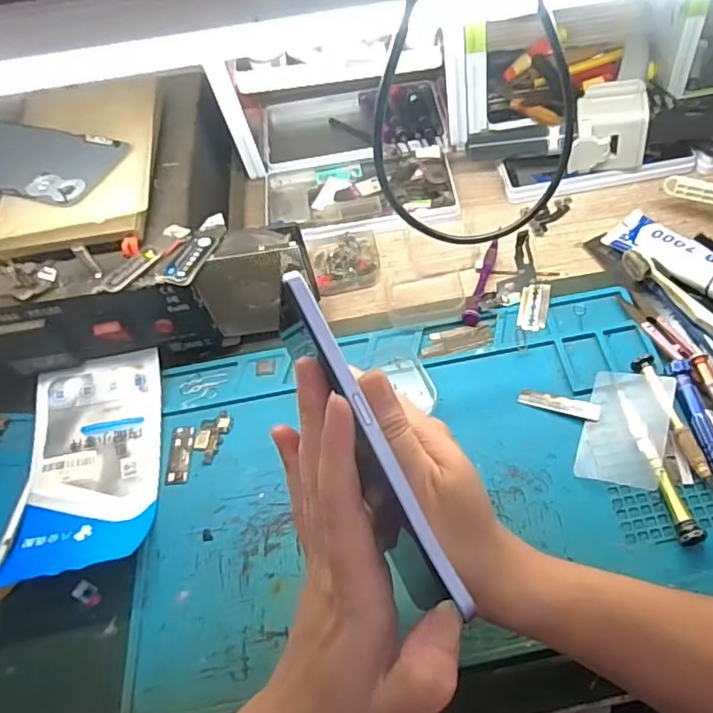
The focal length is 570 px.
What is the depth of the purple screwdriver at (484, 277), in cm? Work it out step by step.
Opposite edges: (492, 241), (469, 326)
Physical size across the view ≈ 7.3 cm
Size in pixels = √((492 - 469)² + (326 - 241)²) = 88 px
Depth = focal length × physical size / size in pixels = 570 × 7.3 / 88 = 47.3 cm
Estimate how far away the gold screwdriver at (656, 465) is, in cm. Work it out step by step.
Opposite edges: (616, 391), (697, 544)
Physical size across the view ≈ 11.4 cm
Size in pixels = √((697 - 616)² + (544 - 391)²) = 173 px
Depth = focal length × physical size / size in pixels = 570 × 11.4 / 173 = 37.6 cm
